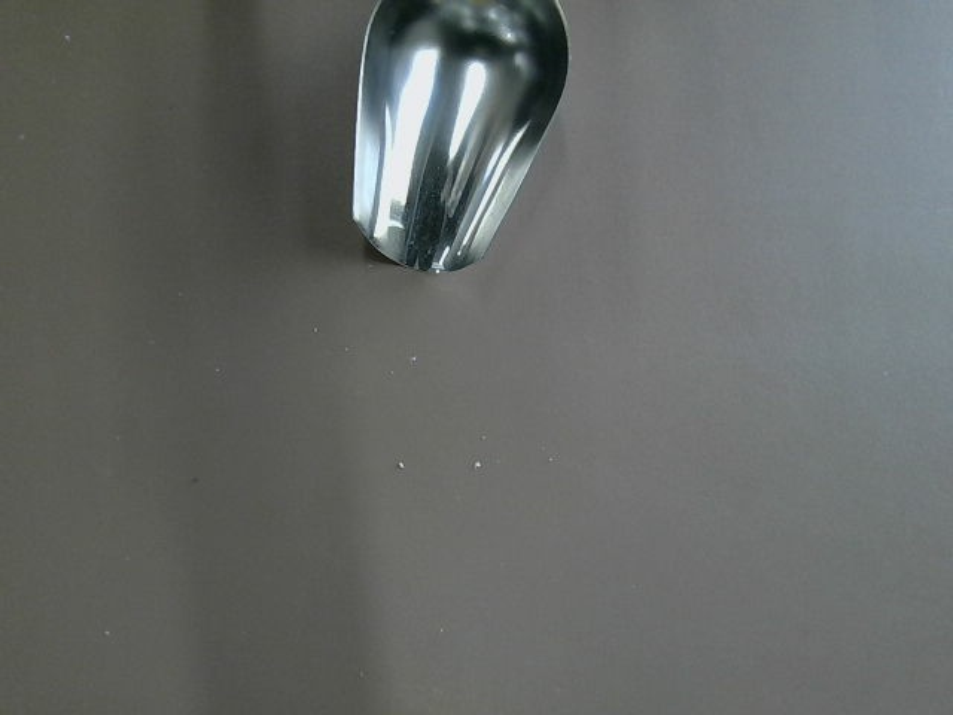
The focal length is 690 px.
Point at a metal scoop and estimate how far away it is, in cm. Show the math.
Location: (462, 75)
Edge pixels: (358, 125), (541, 139)
Apparent size = sqrt((541 - 358)**2 + (139 - 125)**2) = 184 px
Physical size ~ 9.0 cm
Depth = focal length * physical size / apparent size = 690 * 9.0 / 184 = 33.8 cm
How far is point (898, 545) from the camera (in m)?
0.365
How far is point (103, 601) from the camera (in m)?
0.353
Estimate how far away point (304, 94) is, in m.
0.361
